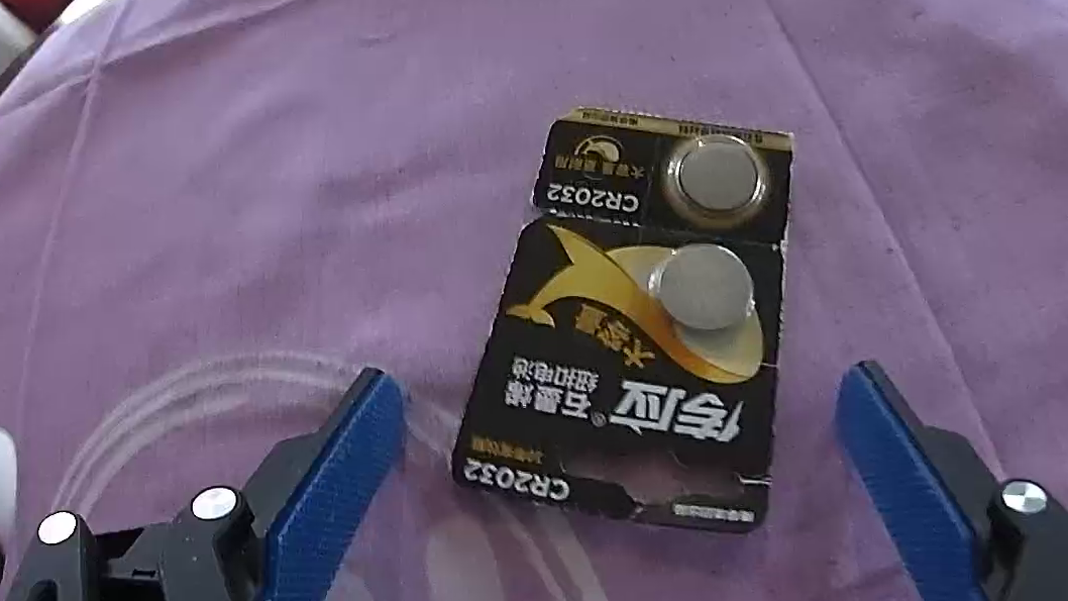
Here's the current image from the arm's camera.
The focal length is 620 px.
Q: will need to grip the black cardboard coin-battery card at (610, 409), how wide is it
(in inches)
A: Edge to edge, the black cardboard coin-battery card at (610, 409) spans 2.2 inches.
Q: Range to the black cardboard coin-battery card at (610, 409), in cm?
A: Relative to the camera, the black cardboard coin-battery card at (610, 409) sits at a depth of 11.3 centimetres.
